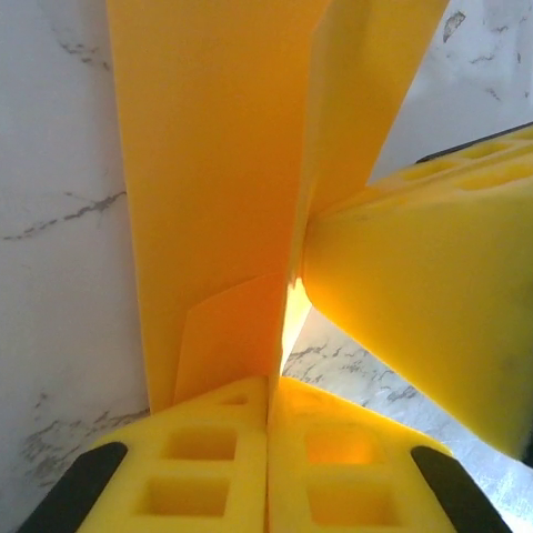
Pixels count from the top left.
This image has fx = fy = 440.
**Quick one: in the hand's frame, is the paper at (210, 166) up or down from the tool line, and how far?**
Up by 0.049 meters.

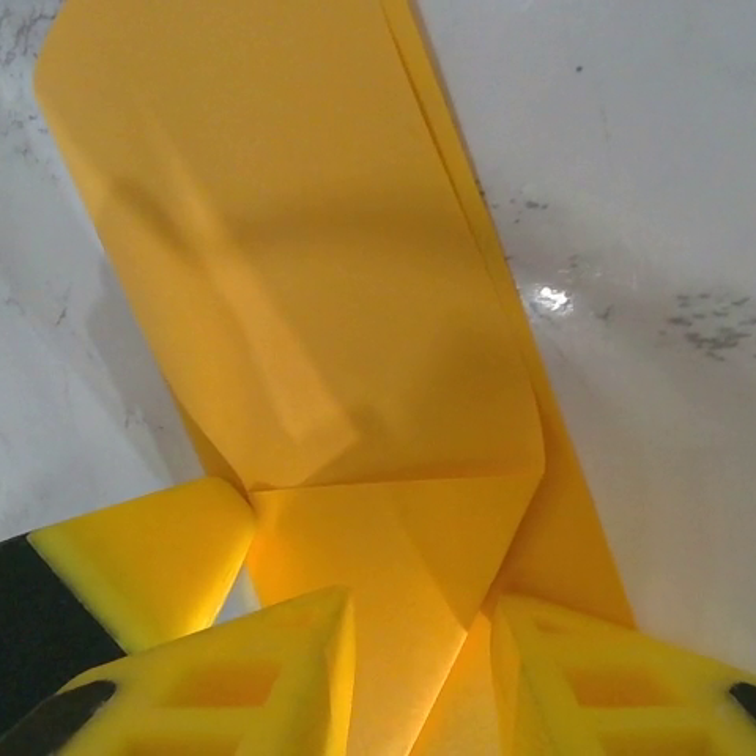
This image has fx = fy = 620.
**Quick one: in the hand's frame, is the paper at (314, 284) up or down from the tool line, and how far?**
Up by 0.044 meters.

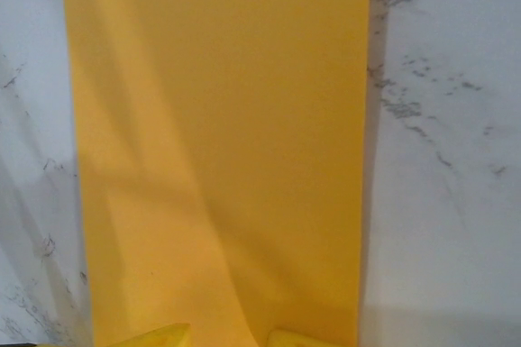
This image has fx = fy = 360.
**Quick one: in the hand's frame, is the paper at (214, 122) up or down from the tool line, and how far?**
Up by 0.054 meters.

